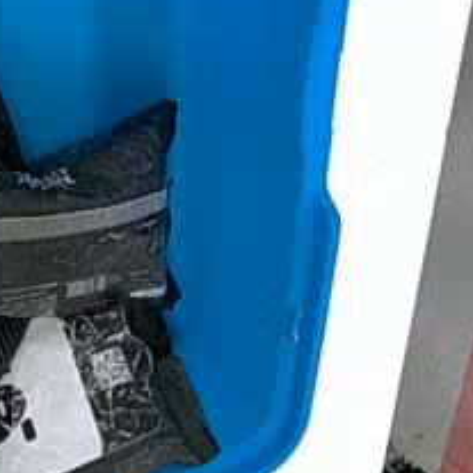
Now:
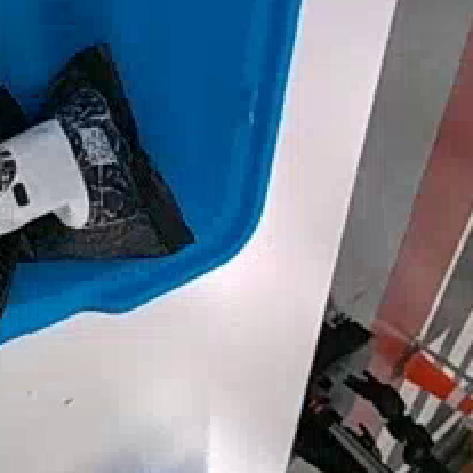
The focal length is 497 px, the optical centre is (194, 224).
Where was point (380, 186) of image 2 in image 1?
[438, 316]
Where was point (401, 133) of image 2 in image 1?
[456, 263]
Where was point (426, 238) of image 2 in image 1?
out of view
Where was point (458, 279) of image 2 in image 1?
out of view
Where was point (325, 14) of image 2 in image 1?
[370, 224]
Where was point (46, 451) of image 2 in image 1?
out of view
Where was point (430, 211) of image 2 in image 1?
out of view
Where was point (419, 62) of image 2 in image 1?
[471, 195]
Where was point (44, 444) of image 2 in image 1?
out of view
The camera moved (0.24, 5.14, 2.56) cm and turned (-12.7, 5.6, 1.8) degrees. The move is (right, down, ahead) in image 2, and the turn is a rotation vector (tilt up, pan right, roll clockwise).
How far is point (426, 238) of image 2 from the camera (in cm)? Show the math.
Match in image 1: out of view, so can't triangulate
Estimated depth: about 286.1 cm
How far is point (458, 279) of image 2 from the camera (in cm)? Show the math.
Match in image 1: out of view, so can't triangulate
Estimated depth: about 370.5 cm
